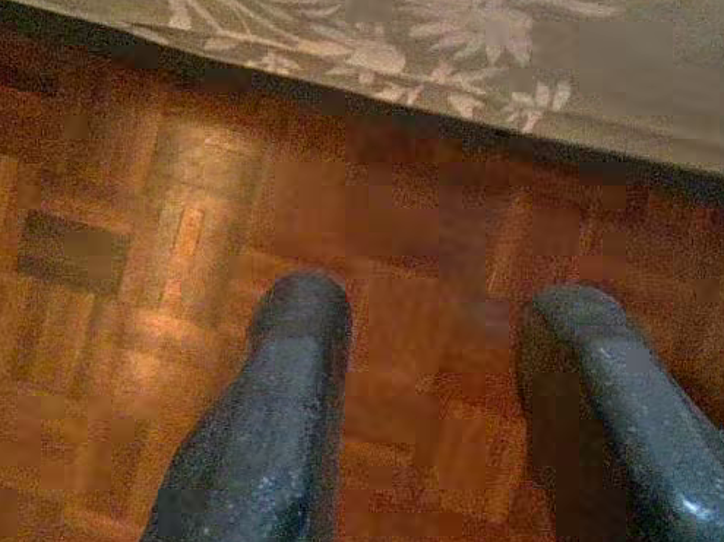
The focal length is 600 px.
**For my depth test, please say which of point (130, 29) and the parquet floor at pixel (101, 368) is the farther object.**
The parquet floor at pixel (101, 368).

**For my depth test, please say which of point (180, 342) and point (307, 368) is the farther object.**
Point (180, 342).

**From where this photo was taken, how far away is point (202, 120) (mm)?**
677mm.

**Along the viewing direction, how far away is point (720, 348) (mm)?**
632mm.

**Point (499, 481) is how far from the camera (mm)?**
673mm.

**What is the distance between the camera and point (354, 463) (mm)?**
689mm.

